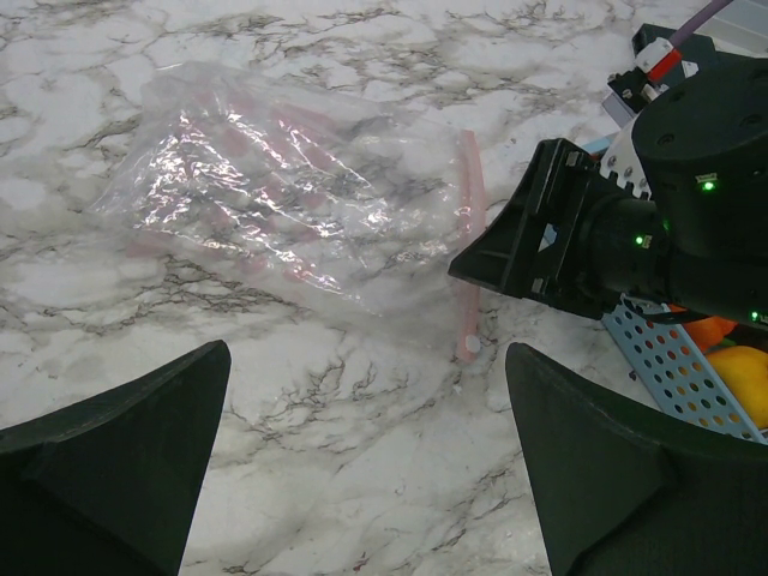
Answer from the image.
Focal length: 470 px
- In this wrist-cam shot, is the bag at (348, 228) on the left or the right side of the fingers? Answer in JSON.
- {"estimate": "left"}
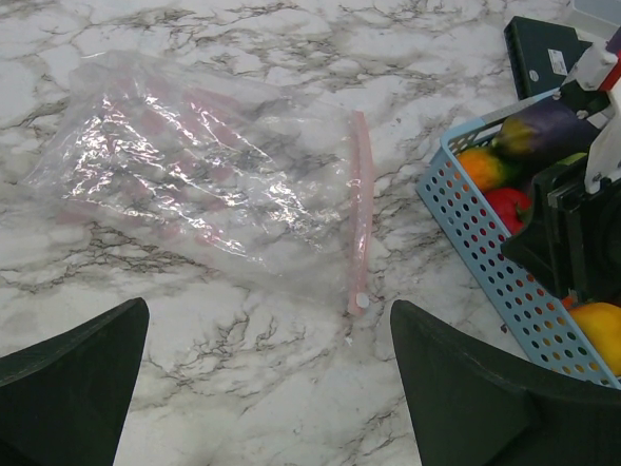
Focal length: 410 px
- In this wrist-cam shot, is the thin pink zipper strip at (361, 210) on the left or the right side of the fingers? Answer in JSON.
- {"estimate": "right"}
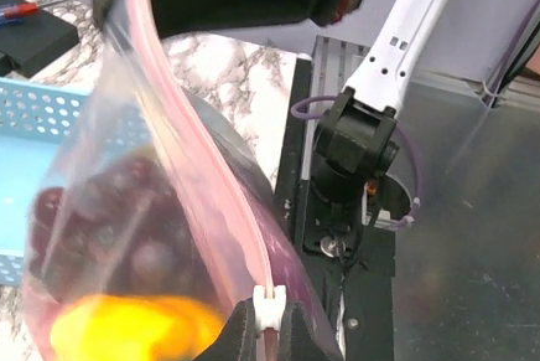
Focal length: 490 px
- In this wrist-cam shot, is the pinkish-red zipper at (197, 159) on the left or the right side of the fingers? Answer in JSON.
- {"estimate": "left"}
